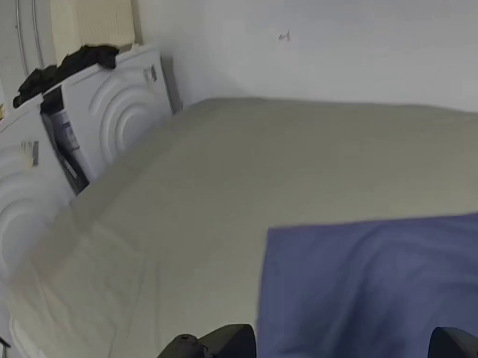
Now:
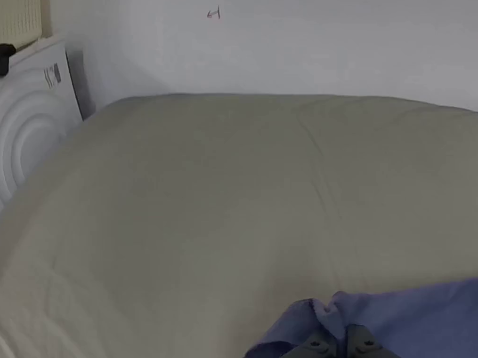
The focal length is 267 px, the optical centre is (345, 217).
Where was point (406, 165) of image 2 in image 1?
[421, 148]
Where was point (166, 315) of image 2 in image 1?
[252, 212]
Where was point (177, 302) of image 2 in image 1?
[260, 207]
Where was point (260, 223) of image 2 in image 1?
[316, 173]
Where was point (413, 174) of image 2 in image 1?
[424, 154]
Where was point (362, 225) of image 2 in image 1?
[380, 177]
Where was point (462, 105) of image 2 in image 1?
out of view
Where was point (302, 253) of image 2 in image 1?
[339, 188]
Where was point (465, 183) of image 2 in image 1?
[464, 162]
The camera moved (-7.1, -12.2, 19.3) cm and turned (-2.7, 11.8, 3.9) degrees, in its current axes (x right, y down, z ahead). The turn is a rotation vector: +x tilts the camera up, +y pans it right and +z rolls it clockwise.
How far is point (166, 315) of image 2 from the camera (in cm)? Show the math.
In image 1: (252, 212)
Lens distortion: too large to triangulate
Depth ~ 23.7 cm
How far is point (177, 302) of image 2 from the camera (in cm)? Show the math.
In image 1: (260, 207)
Lens distortion: too large to triangulate
Depth ~ 25.1 cm
